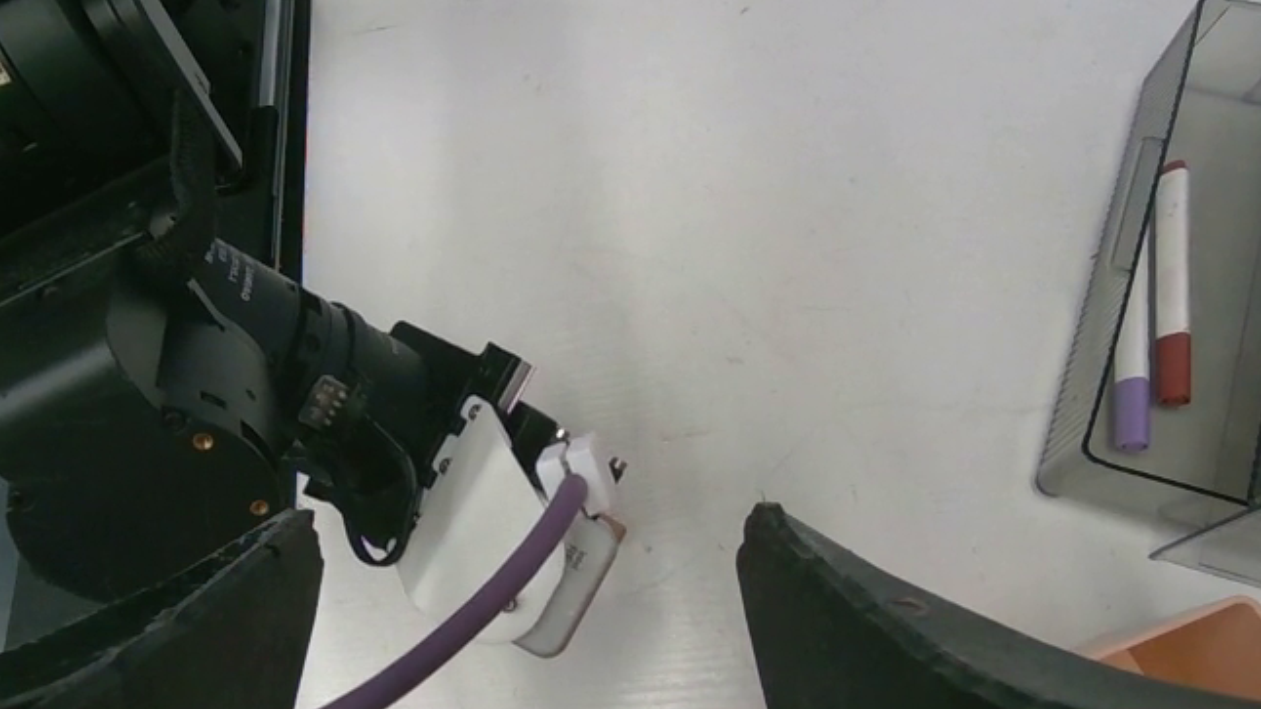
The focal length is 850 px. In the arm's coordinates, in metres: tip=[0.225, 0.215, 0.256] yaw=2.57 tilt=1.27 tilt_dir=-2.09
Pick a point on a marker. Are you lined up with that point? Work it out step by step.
Marker: at (1170, 225)
Going straight down, the gripper lands at: (626, 673)
Gap right in the image: about 0.264 m
Gap up in the image: about 0.196 m
Image right, in the arm's axes = (cos(yaw), sin(yaw)) = (cos(2.57), sin(2.57)) = (-0.841, 0.541)
Image up, in the arm's axes = (-sin(yaw), cos(yaw)) = (-0.541, -0.841)
Move = gap right * image right + gap up * image up = 0.264 * (-0.841, 0.541) + 0.196 * (-0.541, -0.841) = (-0.328, -0.022) m
Goal = tip + move = (0.225, 0.215) + (-0.328, -0.022) = (-0.103, 0.193) m
Length of the move = sqrt((-0.328)^2 + (-0.022)^2) = 0.329 m
Lined up (within 0.02 m)? 0.329 >= 0.02, so no
